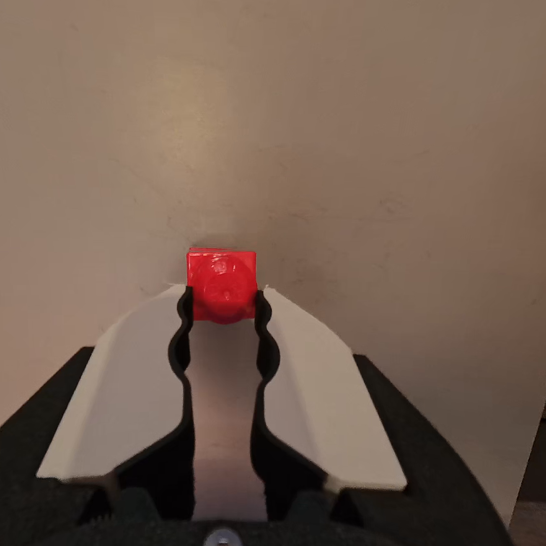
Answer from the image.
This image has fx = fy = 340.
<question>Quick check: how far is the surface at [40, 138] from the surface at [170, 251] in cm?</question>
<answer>9.8</answer>
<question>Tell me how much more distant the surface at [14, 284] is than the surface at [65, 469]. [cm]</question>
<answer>14.2</answer>
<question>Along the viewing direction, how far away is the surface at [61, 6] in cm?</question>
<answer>19.3</answer>
